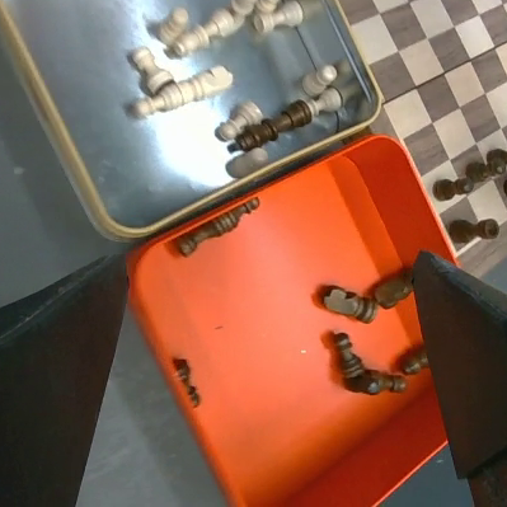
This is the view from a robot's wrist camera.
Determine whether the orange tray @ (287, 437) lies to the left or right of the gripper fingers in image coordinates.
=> Right
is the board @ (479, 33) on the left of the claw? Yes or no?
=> No
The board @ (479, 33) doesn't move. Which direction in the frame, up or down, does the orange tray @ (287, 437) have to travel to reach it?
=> Up
